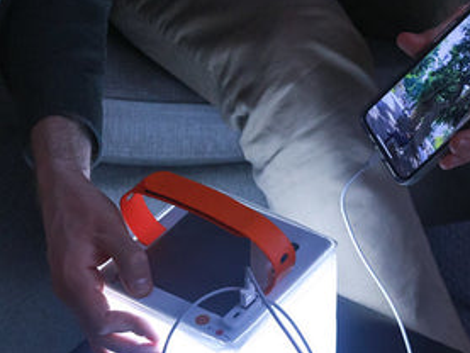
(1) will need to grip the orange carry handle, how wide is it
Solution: 21mm
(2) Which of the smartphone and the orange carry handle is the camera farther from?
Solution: The smartphone
